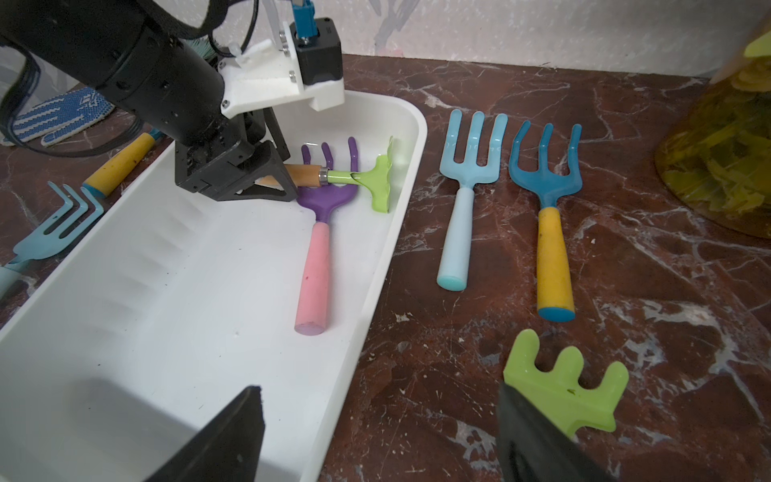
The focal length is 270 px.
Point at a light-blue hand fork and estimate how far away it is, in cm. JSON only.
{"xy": [467, 173], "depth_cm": 30.3}
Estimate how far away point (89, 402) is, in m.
0.223
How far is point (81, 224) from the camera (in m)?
0.328
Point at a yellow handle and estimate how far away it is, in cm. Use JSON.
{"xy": [552, 272], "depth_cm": 22.6}
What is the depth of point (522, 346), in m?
0.203
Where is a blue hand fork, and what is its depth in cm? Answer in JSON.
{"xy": [550, 184], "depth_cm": 28.4}
